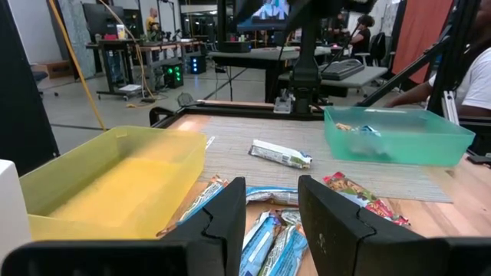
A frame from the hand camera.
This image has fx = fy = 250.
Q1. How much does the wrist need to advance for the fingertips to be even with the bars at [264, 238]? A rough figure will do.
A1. 0.14 m

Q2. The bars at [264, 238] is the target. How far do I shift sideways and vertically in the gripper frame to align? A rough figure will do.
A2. 0.01 m to the right / 0.15 m down

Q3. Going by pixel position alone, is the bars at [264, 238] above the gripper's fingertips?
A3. no

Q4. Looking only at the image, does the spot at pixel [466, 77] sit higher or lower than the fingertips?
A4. higher

